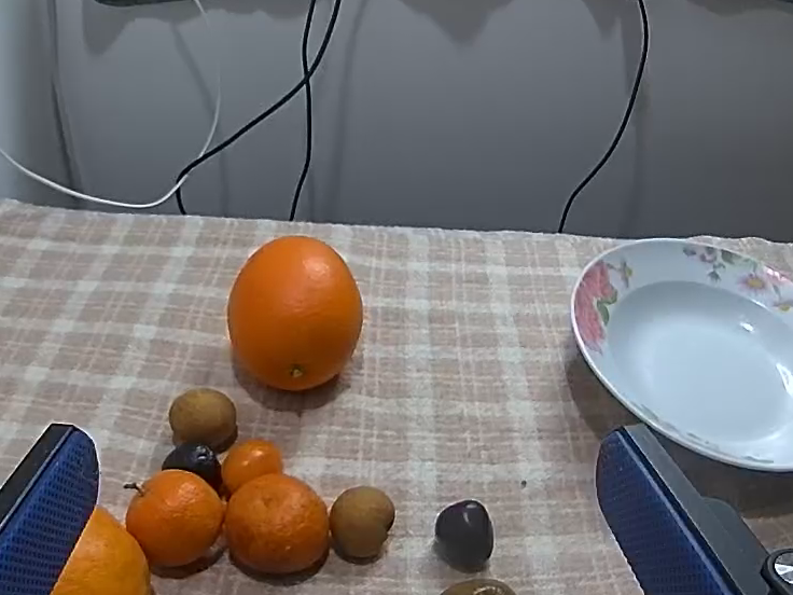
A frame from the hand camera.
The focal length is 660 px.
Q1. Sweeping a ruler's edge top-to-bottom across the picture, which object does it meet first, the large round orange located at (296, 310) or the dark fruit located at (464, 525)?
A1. the large round orange

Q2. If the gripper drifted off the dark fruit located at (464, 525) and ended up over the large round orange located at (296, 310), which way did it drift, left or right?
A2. left

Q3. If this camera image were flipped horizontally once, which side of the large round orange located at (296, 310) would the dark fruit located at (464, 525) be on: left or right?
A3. left

